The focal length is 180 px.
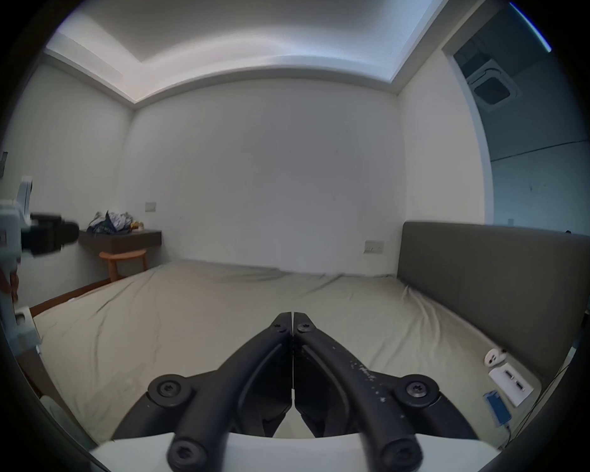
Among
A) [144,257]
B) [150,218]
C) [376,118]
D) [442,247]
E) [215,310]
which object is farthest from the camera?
[150,218]

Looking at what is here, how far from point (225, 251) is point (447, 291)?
1.66 meters

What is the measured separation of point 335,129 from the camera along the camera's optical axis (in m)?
1.36

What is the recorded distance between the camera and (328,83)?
4.341 feet

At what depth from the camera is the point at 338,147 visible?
137.7cm

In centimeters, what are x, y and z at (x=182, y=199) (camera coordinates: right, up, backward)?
(-105.3, 34.5, -144.8)

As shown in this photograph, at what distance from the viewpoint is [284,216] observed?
56.47 inches

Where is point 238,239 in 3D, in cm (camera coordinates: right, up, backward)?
(-47.8, -2.8, -146.0)

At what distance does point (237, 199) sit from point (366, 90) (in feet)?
5.48

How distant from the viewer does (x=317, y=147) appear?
138.3cm

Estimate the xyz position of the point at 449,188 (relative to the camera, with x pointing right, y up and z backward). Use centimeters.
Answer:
(99.6, 30.7, -84.2)

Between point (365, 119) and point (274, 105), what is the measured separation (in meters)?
0.85

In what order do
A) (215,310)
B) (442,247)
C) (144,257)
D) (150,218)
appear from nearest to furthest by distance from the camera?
(215,310) < (442,247) < (144,257) < (150,218)

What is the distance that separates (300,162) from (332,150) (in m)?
0.30

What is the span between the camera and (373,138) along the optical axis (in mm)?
1356

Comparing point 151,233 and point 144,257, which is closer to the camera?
point 144,257

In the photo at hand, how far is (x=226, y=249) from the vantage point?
4.826ft

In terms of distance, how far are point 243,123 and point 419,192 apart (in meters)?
1.63

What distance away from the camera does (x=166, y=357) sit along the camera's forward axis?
1.229ft

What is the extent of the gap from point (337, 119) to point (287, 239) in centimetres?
115.6

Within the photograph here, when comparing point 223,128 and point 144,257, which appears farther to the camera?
point 223,128

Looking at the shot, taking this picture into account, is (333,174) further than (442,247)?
Yes

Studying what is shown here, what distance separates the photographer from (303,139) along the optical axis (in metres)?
1.38
